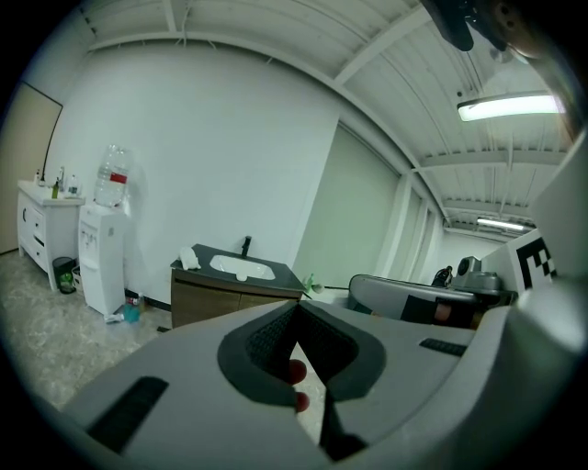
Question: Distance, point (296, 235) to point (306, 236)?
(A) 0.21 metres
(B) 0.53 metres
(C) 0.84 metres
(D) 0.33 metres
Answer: (A)

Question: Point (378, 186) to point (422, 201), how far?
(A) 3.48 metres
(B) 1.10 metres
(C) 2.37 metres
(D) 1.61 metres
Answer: (D)

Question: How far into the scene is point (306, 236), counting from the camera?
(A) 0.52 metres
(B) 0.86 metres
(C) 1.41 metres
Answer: (C)

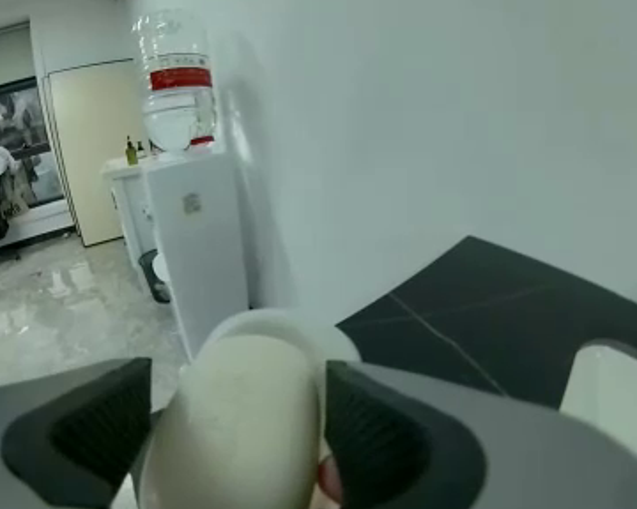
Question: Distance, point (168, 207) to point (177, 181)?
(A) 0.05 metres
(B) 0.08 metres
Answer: (B)

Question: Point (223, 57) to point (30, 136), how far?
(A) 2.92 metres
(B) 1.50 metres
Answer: (A)

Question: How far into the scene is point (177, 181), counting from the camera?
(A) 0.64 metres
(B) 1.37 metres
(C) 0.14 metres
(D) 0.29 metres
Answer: (A)

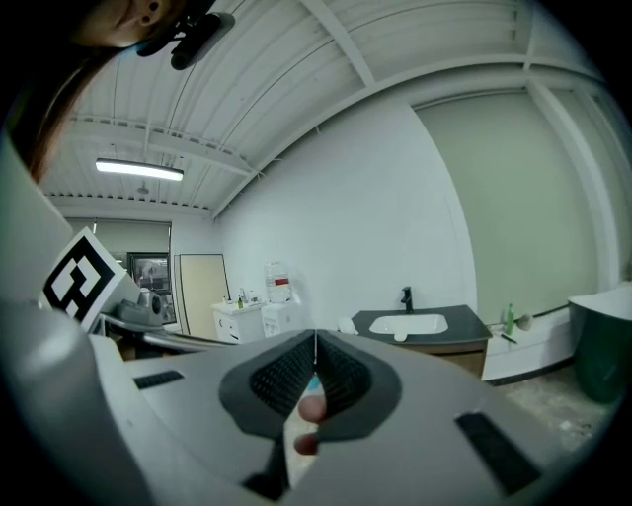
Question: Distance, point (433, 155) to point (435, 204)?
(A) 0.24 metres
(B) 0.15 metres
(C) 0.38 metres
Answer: (C)

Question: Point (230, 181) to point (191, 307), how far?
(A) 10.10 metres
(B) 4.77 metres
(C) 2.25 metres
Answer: (C)

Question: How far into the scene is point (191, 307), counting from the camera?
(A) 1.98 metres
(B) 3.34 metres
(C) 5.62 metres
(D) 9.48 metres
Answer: (A)

